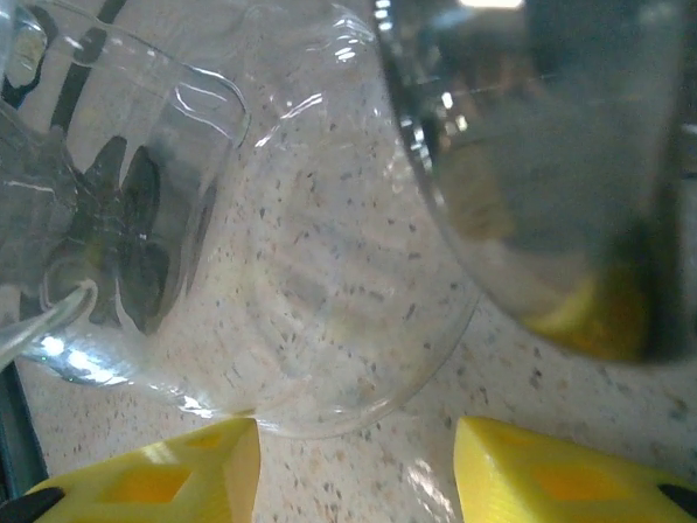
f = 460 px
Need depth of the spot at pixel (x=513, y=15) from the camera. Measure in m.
0.118 metres
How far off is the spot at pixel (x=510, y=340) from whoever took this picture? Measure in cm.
9.8 centimetres
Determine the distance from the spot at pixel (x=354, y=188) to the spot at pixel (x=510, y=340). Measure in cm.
6.6 centimetres
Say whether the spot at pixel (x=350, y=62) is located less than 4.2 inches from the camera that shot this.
no
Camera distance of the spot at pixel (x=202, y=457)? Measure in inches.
2.9 inches
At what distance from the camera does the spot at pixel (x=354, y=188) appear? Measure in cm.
13.9 centimetres
